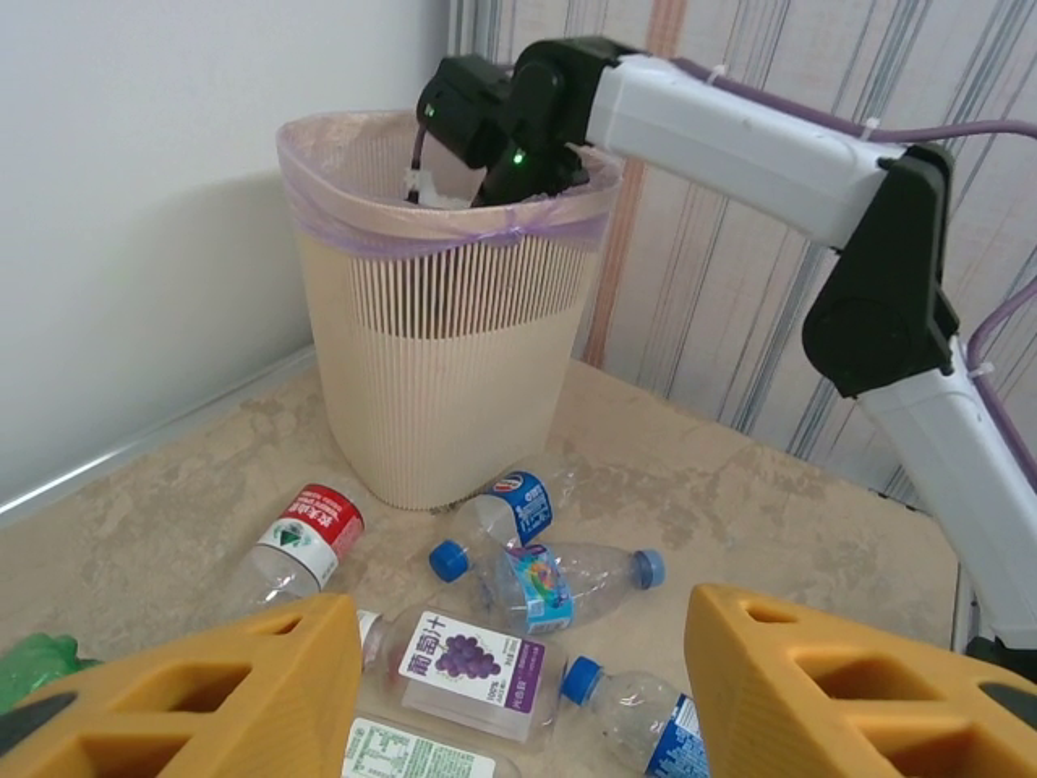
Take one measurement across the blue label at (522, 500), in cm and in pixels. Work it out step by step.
Real size ≈ 5.7 cm
Edge pixels: (507, 476), (542, 530)
Size in pixels = √((542 - 507)² + (530 - 476)²) = 64 px
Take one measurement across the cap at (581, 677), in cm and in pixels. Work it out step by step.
Real size ≈ 3.0 cm
Edge pixels: (569, 700), (591, 660)
Size in pixels = √((591 - 569)² + (700 - 660)²) = 46 px
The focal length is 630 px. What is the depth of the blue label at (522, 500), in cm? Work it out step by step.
Depth = focal length · real size / size in pixels = 630 · 5.7 / 64 = 56.1 cm
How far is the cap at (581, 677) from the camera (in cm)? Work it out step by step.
Depth = focal length · real size / size in pixels = 630 · 3.0 / 46 = 41.1 cm
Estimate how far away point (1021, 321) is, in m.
0.603
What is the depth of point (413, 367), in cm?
48.8
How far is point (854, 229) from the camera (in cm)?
34.6
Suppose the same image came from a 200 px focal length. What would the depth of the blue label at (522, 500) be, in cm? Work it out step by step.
Depth = focal length · real size / size in pixels = 200 · 5.7 / 64 = 17.8 cm
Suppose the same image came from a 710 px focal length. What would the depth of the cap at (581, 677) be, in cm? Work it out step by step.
Depth = focal length · real size / size in pixels = 710 · 3.0 / 46 = 46.3 cm
